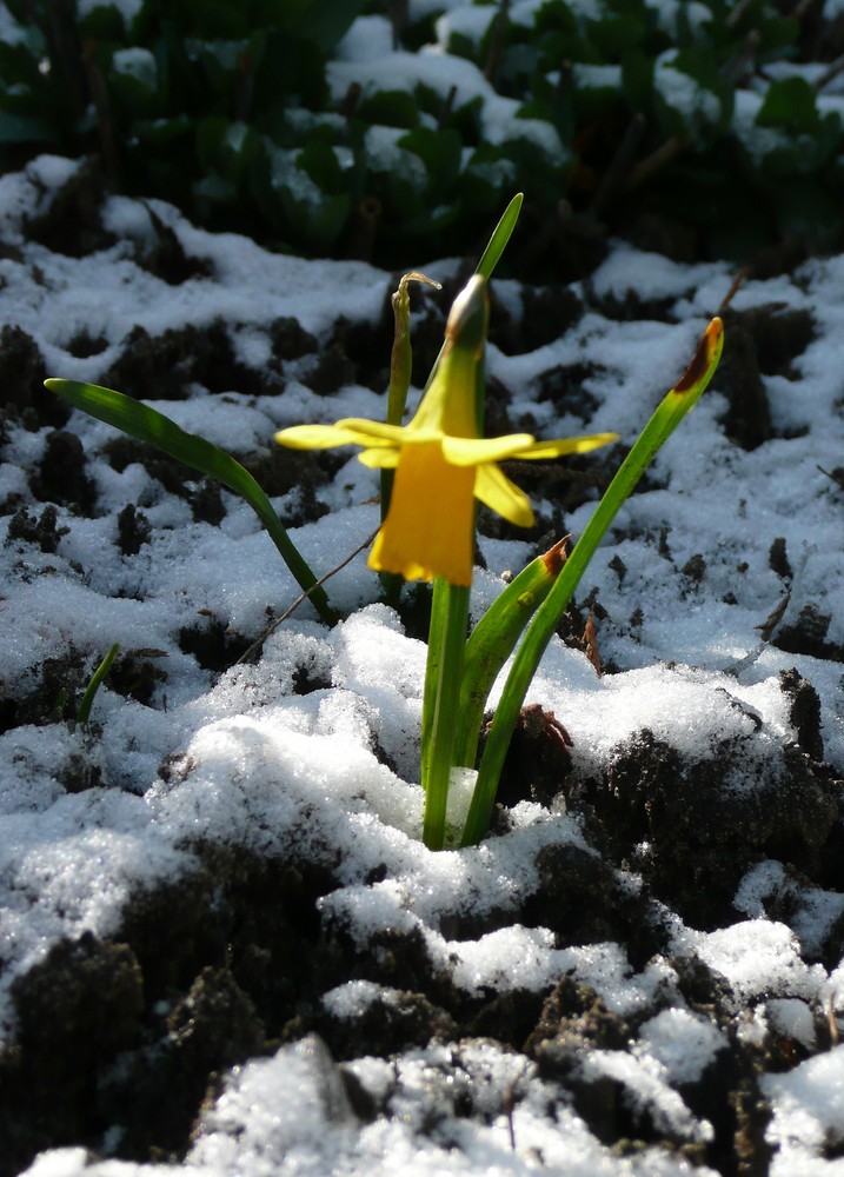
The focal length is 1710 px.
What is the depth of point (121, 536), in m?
0.48
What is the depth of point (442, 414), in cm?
30.6
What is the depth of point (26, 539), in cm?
45.6
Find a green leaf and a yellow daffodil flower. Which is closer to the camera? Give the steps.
Green leaf: at (193, 458), depth ≈ 39.4 cm
Yellow daffodil flower: at (440, 460), depth ≈ 30.1 cm
Comparison: 30.1 < 39.4
Closer to the camera: yellow daffodil flower
